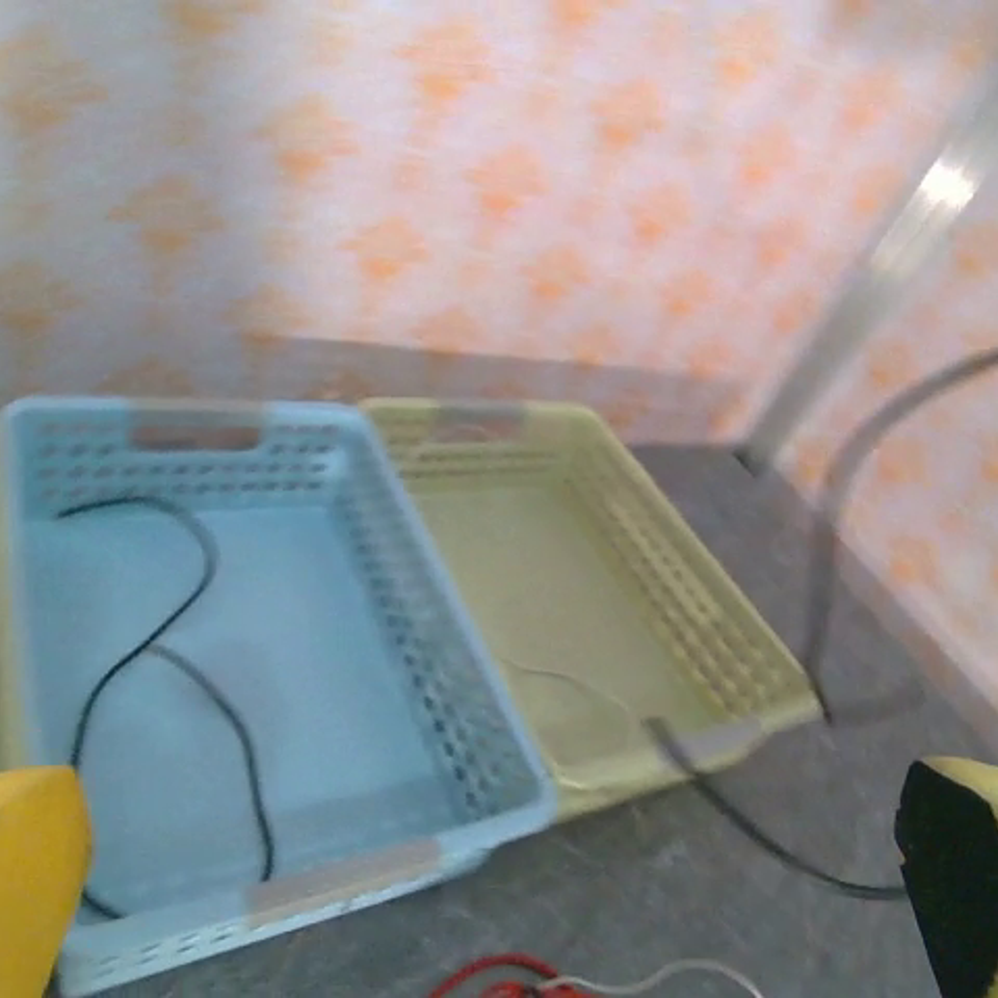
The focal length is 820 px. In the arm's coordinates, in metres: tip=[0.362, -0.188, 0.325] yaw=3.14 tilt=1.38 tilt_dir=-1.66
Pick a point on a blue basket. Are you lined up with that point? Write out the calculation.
Blue basket: pixel (331, 628)
Where the gripper would land if lowered vertically: below the picture
Offset right in the picture ≈ 0.017 m
Offset up in the picture ≈ 0.293 m
Picture right, in the arm's axes = (cos(yaw), sin(yaw)) = (cos(3.14), sin(3.14)) = (-1.000, 0.002)
Picture up, in the arm's axes = (-sin(yaw), cos(yaw)) = (-0.002, -1.000)
Move = offset right × picture right + offset up × picture up = 0.017 × (-1.000, 0.002) + 0.293 × (-0.002, -1.000) = (-0.018, -0.293) m
Goal = tip + move = (0.362, -0.188) + (-0.018, -0.293) = (0.344, -0.481) m
Distance to move = √((-0.018)² + (-0.293)²) = 0.294 m
Lined up (within 0.02 m)? 0.294 ≥ 0.02, so no
